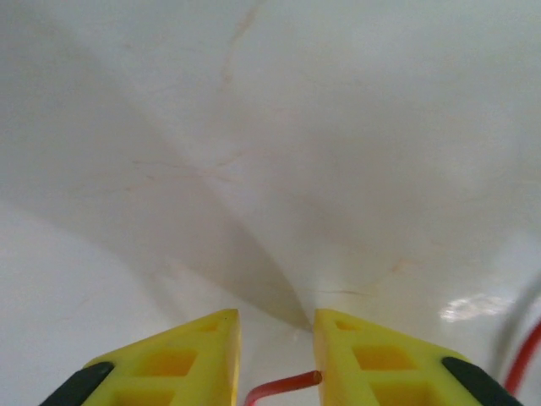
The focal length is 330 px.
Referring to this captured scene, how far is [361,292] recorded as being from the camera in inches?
3.49

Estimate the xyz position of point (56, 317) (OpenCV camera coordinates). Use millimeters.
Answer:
(-75, 40, 115)

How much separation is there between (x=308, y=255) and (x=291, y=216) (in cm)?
1.2

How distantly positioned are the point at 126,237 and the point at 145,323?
29 mm

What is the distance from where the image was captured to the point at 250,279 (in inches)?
3.73

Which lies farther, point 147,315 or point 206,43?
point 147,315

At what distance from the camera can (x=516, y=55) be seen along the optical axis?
6.9cm

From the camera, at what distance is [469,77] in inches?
2.82

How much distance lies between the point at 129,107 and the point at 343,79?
0.057m

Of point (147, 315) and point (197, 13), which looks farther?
point (147, 315)

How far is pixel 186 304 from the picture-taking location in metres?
0.102

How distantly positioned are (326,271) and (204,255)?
0.035m

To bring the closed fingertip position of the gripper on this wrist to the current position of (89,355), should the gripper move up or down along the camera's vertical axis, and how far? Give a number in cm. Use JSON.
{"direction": "down", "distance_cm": 1.9}

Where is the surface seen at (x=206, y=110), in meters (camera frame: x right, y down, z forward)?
(-0.017, -0.024, 0.086)

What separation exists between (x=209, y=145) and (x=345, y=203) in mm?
39

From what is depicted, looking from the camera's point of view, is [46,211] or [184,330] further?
[46,211]

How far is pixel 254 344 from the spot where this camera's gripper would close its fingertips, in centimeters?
1.2

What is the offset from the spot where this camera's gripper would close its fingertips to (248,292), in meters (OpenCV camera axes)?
(-0.008, -0.009, 0.002)

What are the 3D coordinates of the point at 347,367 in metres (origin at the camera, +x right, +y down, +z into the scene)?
(0.014, 0.031, 0.062)

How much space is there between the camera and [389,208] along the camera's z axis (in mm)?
82

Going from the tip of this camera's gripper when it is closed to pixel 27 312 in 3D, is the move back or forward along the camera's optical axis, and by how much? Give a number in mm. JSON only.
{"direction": "forward", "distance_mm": 24}

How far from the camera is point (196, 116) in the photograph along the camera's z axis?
8.7 cm

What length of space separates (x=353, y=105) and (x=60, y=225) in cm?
9.5

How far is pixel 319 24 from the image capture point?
76 millimetres

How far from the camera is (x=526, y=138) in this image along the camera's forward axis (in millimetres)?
72
